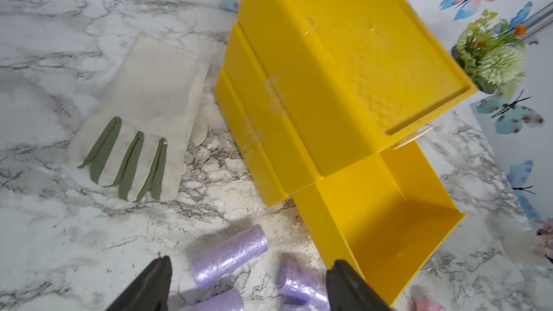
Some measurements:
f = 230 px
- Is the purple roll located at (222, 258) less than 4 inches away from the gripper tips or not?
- no
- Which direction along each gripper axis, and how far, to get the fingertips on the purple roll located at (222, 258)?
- 1.2 inches left, 6.4 inches down, 5.0 inches forward
